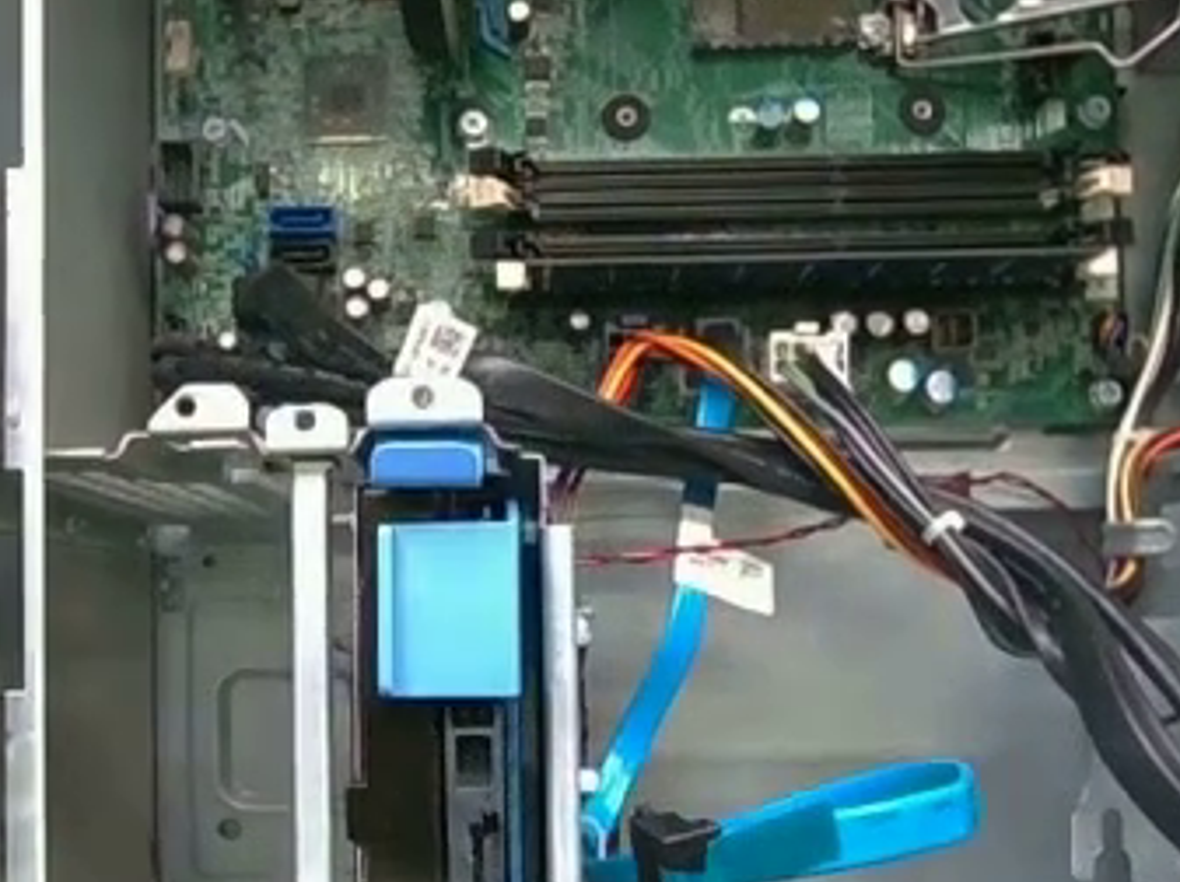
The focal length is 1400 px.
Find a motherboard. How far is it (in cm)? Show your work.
Position in the image: (765, 15)
Edges: (162, 68), (1111, 68)
Apparent size = 1111 - 162 = 949 px
Actual size ≈ 24.0 cm
Distance = focal length × actual size / apparent size = 1400 × 24.0 / 949 = 35.4 cm
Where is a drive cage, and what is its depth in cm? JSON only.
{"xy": [316, 785], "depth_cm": 21.0}
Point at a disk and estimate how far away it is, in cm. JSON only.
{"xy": [432, 859], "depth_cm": 21.2}
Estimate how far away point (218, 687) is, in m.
0.36
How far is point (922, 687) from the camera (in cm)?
36.2
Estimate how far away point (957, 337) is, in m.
0.34
